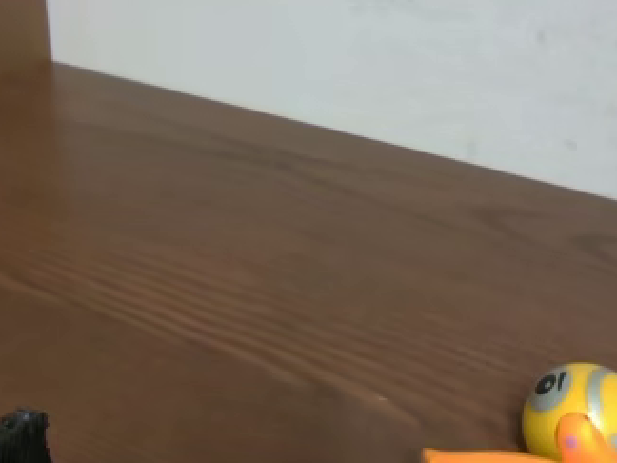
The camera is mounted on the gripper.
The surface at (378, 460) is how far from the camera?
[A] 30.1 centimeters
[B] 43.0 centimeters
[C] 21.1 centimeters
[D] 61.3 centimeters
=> A
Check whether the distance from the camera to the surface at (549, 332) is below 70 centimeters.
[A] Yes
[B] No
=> A
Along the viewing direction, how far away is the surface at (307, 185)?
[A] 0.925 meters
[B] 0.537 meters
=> B
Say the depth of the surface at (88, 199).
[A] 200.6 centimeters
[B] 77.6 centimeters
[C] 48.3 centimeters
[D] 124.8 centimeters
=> C
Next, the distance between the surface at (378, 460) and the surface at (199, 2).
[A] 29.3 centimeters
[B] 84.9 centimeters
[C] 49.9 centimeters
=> C
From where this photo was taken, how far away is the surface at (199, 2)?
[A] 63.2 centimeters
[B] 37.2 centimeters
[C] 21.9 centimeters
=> A
